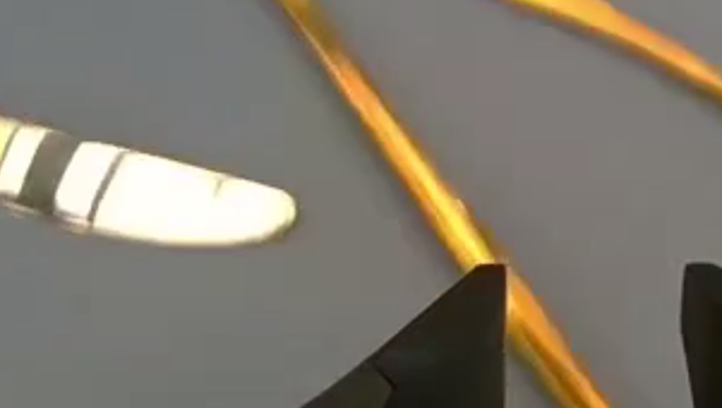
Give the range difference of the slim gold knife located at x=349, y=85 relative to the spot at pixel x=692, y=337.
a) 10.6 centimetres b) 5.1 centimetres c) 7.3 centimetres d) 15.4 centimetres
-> c
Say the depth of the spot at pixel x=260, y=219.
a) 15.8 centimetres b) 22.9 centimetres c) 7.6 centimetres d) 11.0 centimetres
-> a
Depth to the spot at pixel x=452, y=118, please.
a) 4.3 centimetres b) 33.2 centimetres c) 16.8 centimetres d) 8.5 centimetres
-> c
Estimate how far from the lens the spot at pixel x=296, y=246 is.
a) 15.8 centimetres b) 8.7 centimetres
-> a
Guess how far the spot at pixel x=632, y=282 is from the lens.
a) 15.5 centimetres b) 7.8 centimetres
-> a
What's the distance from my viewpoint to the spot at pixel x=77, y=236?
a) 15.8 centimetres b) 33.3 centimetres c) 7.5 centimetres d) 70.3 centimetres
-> a
